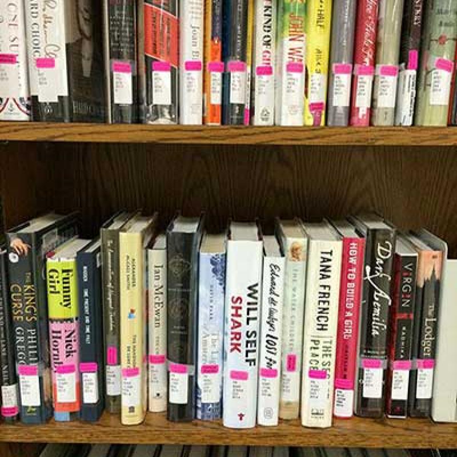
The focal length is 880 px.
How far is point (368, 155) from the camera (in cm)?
122.6
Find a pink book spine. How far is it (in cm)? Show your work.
Pixel: (349, 325)
Edge pixels: (342, 417), (354, 237)
Size in pixels = √((354 − 342)² + (417 − 237)²) = 180 px
Physical size ≈ 21.2 cm
Distance from the camera = focal length × physical size ÷ size in pixels = 880 × 21.2 ÷ 180 = 103.6 cm
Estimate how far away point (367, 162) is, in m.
1.229
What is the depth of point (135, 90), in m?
1.002
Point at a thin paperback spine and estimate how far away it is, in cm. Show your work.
Pixel: (271, 340)
Edge pixels: (267, 425), (274, 257)
Size in pixels = √((274 − 267)² + (425 − 257)²) = 168 px
Physical size ≈ 19.7 cm
Distance from the camera = focal length × physical size ÷ size in pixels = 880 × 19.7 ÷ 168 = 103.2 cm
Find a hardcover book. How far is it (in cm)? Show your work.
Pixel: (34, 307)
Edge pixels: (29, 422), (37, 218)
Size in pixels = √((37 − 29)² + (422 − 218)²) = 204 px
Physical size ≈ 23.9 cm
Distance from the camera = focal length × physical size ÷ size in pixels = 880 × 23.9 ÷ 204 = 103.1 cm
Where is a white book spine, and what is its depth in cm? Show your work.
Pixel: (320, 332)
Edge pixels: (315, 426), (325, 241)
Size in pixels = √((325 − 315)² + (426 − 241)²) = 185 px
Physical size ≈ 21.8 cm
Distance from the camera = focal length × physical size ÷ size in pixels = 880 × 21.8 ÷ 185 = 103.7 cm
